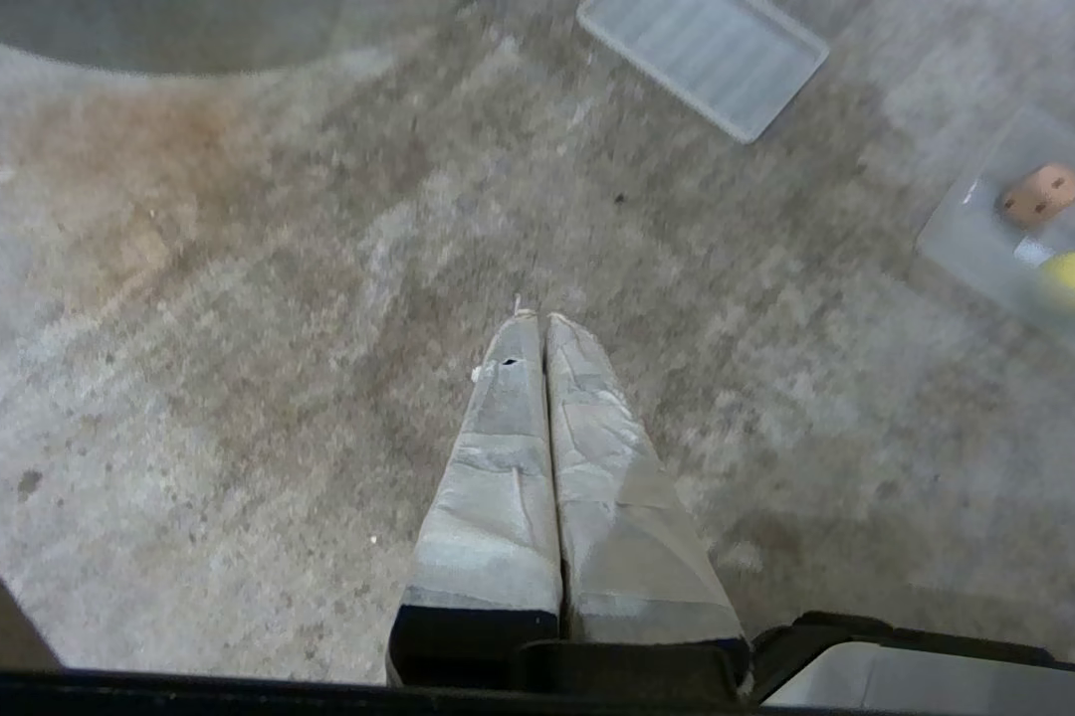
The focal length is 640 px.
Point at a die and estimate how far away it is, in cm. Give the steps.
Location: (1042, 195)
Edge pixels: (1027, 176), (1056, 215)
Apparent size = √((1056 − 1027)² + (215 − 176)²) = 49 px
True size ≈ 5.3 cm
Depth = focal length × true size / apparent size = 640 × 5.3 / 49 = 69.2 cm
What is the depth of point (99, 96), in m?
0.733
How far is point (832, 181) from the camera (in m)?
0.750
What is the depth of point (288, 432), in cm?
64.6
